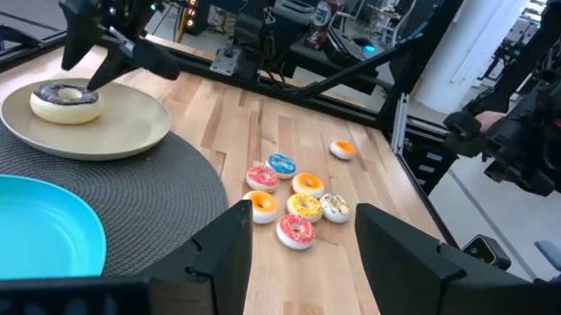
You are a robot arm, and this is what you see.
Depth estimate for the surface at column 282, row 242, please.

0.359 meters.

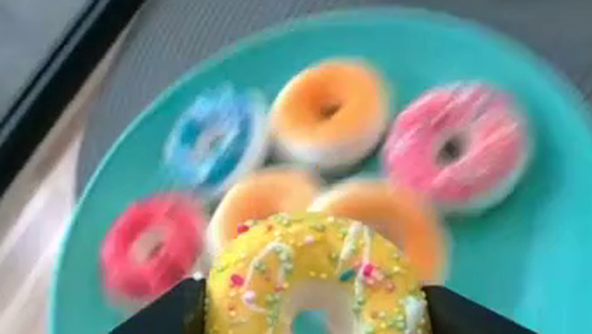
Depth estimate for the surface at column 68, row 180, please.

0.284 meters.

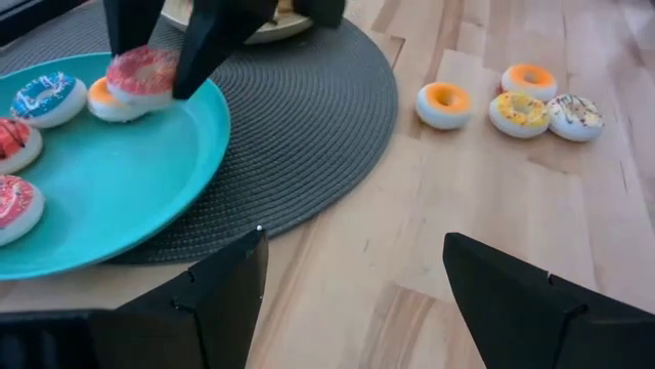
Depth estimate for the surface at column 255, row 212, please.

0.222 meters.

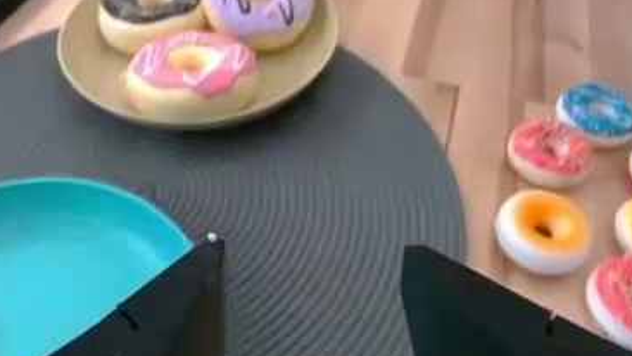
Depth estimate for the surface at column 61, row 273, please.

0.288 meters.

